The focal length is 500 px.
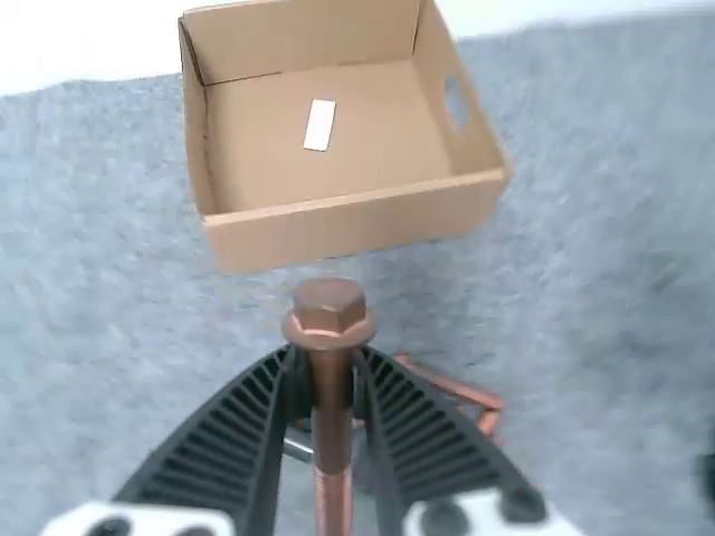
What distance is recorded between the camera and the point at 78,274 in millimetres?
337

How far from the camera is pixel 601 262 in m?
0.366

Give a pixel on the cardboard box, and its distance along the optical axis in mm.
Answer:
(335,222), 312 mm

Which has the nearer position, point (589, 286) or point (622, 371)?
point (622, 371)

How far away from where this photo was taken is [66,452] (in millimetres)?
286

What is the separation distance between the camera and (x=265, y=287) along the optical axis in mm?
341

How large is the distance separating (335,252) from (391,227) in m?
0.044

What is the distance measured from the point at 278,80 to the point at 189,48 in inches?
3.01

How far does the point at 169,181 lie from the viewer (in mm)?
376

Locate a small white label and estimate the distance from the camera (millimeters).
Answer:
[320,124], 404 millimeters

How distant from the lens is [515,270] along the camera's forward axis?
0.359m

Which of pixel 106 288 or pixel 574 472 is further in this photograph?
pixel 106 288

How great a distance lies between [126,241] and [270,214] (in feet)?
0.414

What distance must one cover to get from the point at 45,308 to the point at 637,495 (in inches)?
15.06

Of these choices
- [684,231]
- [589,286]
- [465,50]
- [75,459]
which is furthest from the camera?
[465,50]

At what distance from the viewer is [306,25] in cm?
39.0

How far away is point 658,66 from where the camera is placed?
45.8cm

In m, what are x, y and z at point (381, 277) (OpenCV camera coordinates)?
(0.018, 0.006, 0.350)

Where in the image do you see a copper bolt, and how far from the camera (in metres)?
[326, 324], 0.116 metres

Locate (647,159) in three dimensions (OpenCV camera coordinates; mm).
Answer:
(236, -89, 410)
